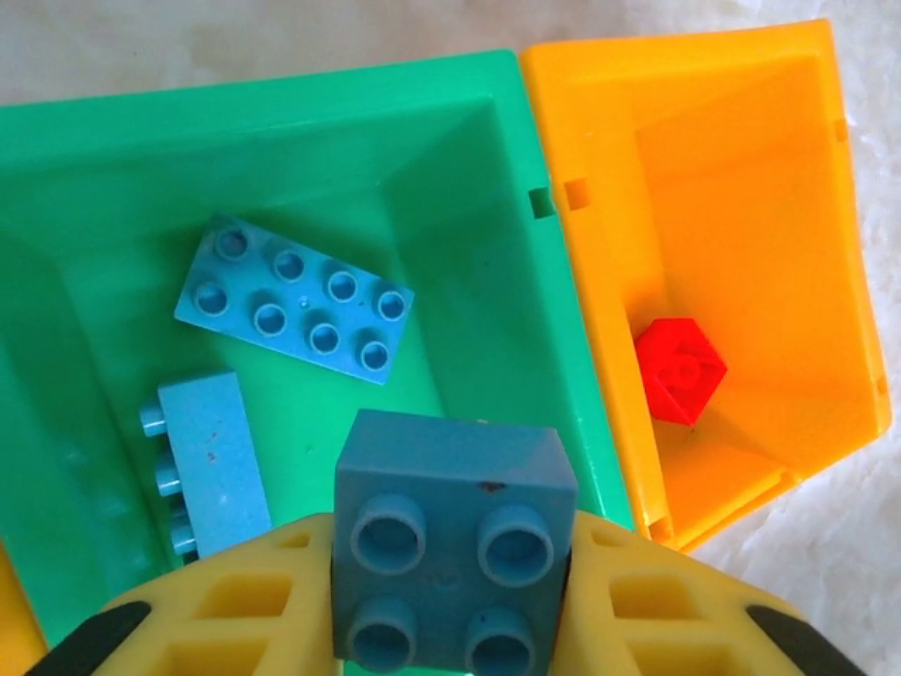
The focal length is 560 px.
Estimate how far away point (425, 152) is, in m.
0.155
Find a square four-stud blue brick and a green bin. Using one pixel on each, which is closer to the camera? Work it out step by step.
Square four-stud blue brick: at (454, 542), depth ≈ 7.3 cm
Green bin: at (282, 155), depth ≈ 12.2 cm
Depths: 7.3 < 12.2
Closer to the camera: square four-stud blue brick
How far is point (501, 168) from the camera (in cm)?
12.7
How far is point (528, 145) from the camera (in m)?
0.126
